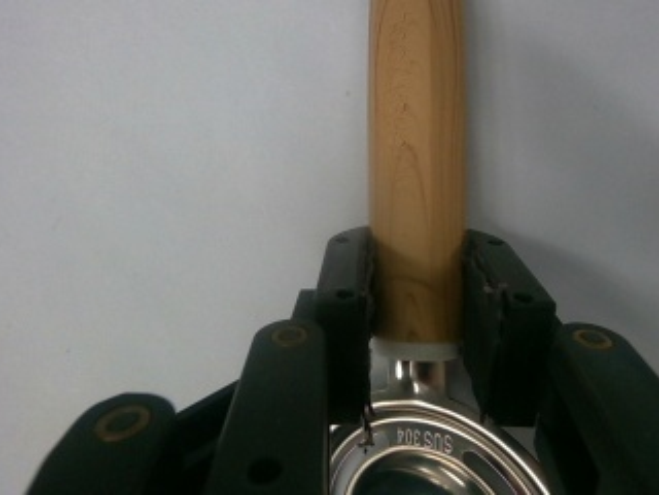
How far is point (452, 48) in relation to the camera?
8.5 cm

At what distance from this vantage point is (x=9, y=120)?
152mm

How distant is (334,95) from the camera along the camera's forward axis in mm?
119

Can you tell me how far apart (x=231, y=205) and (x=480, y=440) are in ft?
0.287

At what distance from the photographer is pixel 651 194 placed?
9.6 cm

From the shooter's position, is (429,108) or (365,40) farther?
(365,40)

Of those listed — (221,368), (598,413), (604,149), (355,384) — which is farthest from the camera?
(221,368)

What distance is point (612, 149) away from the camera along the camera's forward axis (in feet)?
0.323

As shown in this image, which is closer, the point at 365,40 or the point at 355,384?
the point at 355,384

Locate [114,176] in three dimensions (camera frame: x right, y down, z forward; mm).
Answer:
(-64, -21, 141)

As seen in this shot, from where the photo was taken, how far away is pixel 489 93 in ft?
0.351

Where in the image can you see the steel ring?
[419,442]

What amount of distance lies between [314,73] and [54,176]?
0.089 m

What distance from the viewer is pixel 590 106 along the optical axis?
100mm

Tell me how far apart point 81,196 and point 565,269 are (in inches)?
5.53

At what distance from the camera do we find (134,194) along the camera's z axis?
0.138 m

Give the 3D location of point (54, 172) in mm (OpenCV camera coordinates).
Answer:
(-85, -24, 147)

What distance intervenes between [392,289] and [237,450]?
4.7 centimetres
